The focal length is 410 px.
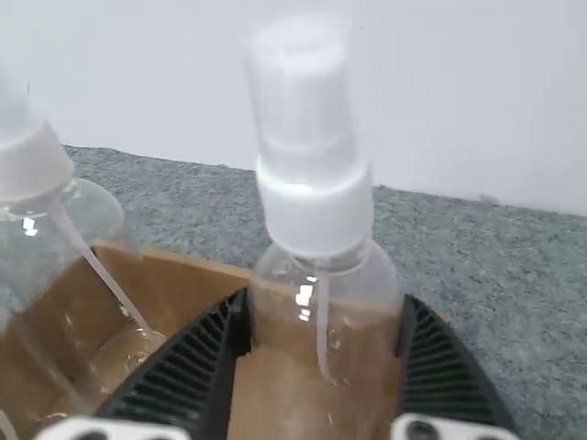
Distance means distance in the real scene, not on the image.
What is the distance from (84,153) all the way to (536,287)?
0.340 metres

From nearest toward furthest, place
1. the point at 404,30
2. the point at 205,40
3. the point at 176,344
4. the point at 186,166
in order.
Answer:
the point at 176,344 < the point at 404,30 < the point at 205,40 < the point at 186,166

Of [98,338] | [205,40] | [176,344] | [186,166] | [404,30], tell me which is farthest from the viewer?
[186,166]

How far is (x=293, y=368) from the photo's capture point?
116mm

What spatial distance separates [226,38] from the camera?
10.22 inches

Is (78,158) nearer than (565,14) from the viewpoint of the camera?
No

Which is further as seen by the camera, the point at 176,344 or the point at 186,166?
the point at 186,166

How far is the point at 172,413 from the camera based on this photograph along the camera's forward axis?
7.9cm

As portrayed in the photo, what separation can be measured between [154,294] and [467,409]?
0.467 ft

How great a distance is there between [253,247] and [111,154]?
172 millimetres

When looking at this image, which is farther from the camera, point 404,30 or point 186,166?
point 186,166

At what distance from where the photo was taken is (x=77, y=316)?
170 mm

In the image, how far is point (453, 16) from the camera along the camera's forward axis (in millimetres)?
217

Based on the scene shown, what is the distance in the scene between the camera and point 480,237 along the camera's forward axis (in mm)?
248

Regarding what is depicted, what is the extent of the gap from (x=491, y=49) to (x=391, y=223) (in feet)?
0.364

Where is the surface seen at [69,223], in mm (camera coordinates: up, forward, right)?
(-1, 136, -76)

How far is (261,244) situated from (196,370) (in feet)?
0.533

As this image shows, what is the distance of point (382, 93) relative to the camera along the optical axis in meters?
0.253

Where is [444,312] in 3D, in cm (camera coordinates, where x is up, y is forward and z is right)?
(-4.6, 20.8, 7.1)

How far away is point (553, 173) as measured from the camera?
0.251 meters

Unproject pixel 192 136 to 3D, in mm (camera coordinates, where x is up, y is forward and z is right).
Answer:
(64, 313, -84)

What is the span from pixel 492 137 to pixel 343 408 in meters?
0.194

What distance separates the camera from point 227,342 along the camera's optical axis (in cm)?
10.4
